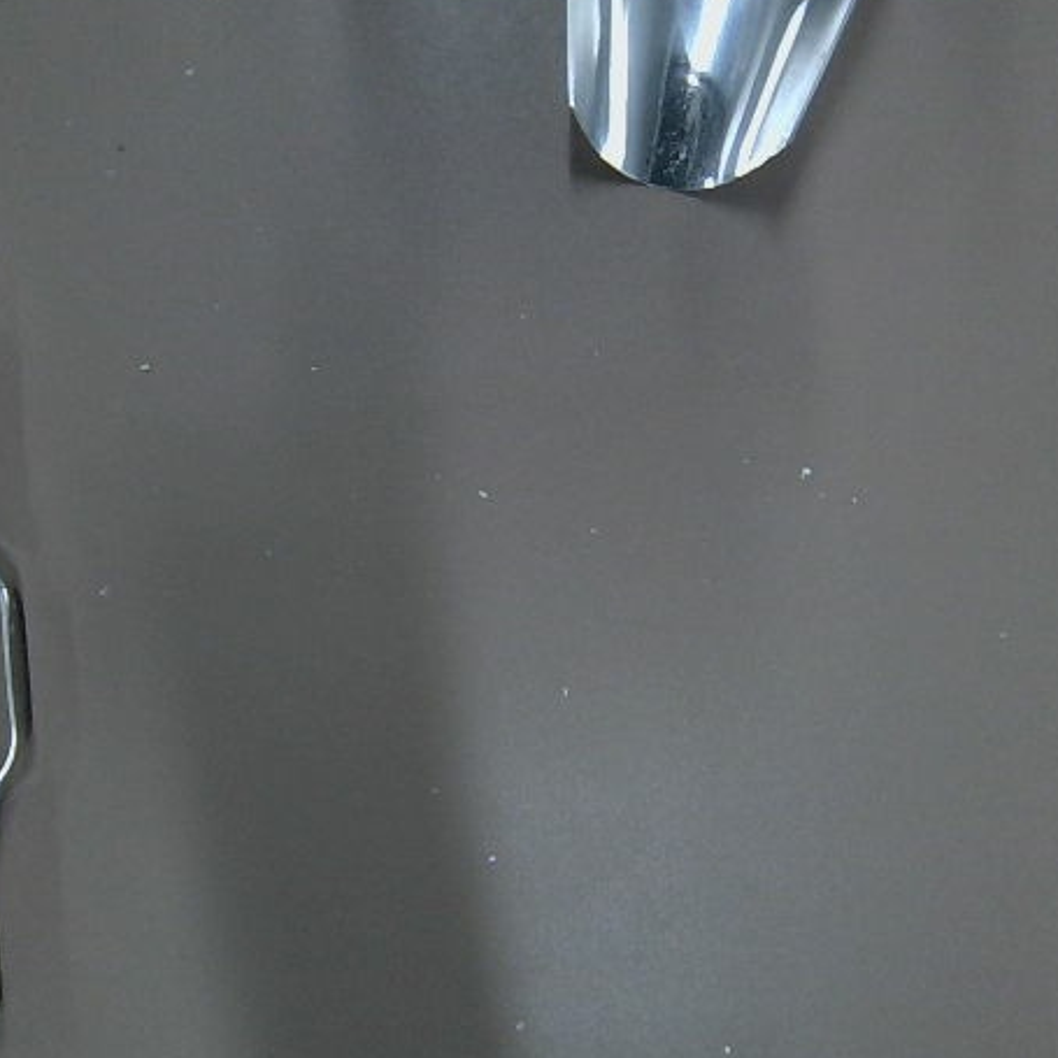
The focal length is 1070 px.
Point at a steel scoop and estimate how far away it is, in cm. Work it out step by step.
Location: (696, 59)
Edge pixels: (568, 77), (819, 77)
Apparent size = 819 - 568 = 251 px
Real size ~ 7.6 cm
Depth = focal length * real size / apparent size = 1070 * 7.6 / 251 = 32.4 cm
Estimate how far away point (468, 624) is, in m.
0.352
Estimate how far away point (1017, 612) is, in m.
0.343
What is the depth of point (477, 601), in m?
0.351
